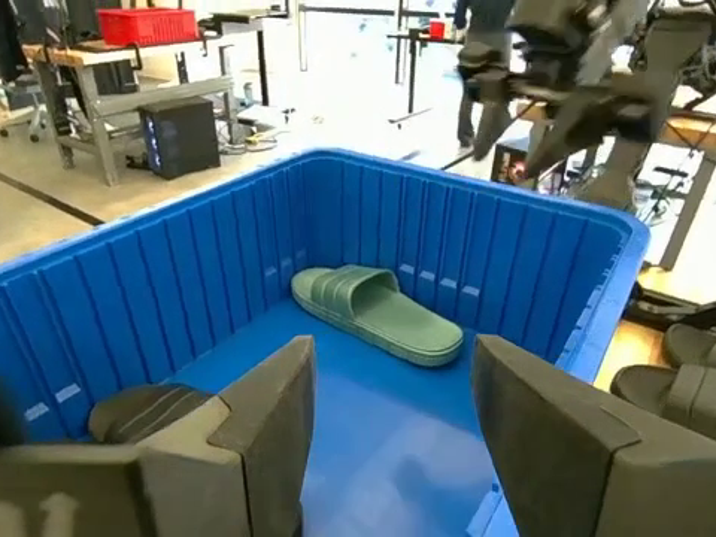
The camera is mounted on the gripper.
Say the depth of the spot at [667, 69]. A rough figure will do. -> 0.6m
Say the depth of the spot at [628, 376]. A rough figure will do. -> 0.6m
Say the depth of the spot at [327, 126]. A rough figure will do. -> 4.6m
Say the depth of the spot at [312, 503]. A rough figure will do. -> 0.4m
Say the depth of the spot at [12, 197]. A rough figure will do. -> 3.2m
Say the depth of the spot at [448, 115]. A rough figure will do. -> 5.0m
